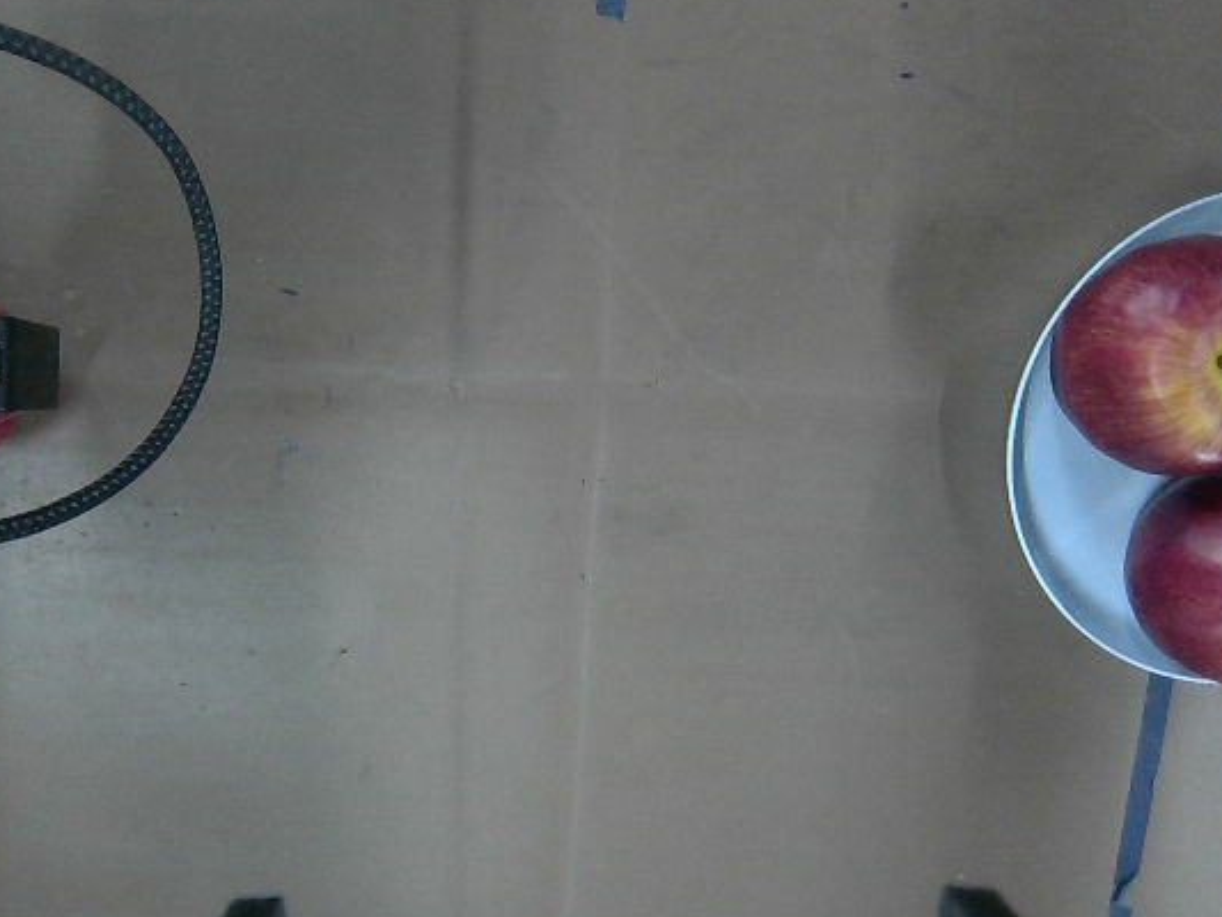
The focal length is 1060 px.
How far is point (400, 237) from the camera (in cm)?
39.4
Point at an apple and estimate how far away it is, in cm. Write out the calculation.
Pixel: (1156, 333)
Opposite edges: (1153, 244), (1153, 471)
Size in the image = 471 - 244 = 227 px
Physical size ≈ 7.4 cm
Distance = focal length · physical size / size in the image = 1060 · 7.4 / 227 = 34.6 cm
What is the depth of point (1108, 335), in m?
0.34
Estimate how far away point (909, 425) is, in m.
0.41
